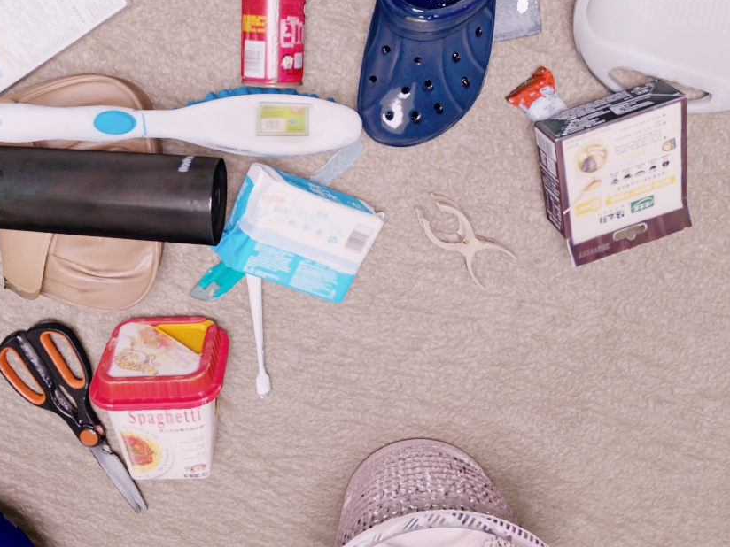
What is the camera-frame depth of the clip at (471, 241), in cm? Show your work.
Edges: (415, 209), (515, 259)
True size parallel to the image plane ≈ 10.1 cm
Apparent size = √((515 - 415)² + (259 - 209)²) = 112 px
Focal length ≈ 810 px
Depth = focal length · true size / apparent size = 810 · 10.1 / 112 = 73.0 cm
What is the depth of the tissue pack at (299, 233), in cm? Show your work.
Edges: (266, 165), (204, 300)
True size parallel to the image plane ≈ 13.0 cm
Apparent size = √((266 - 204)² + (300 - 165)²) = 149 px
Depth = focal length · true size / apparent size = 810 · 13.0 / 149 = 70.7 cm
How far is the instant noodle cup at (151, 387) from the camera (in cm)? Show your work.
Edges: (159, 316), (159, 478)
True size parallel to the image plane ≈ 15.0 cm
Apparent size = 478 - 316 = 162 px
Depth = focal length · true size / apparent size = 810 · 15.0 / 162 = 75.0 cm
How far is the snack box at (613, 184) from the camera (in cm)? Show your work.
Edges: (543, 197), (687, 149)
True size parallel to the image plane ≈ 12.8 cm
Apparent size = √((687 - 543)² + (197 - 149)²) = 152 px
Depth = focal length · true size / apparent size = 810 · 12.8 / 152 = 68.2 cm
